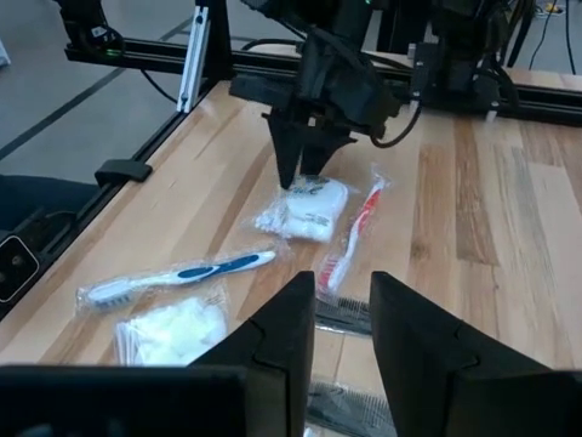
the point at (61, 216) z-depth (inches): 15.3
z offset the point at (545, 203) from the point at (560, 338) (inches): 4.5
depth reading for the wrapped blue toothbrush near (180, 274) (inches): 13.7
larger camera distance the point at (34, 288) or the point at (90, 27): point at (90, 27)
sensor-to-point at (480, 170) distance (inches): 18.2
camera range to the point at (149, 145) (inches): 19.8
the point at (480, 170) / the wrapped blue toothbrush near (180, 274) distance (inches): 14.1
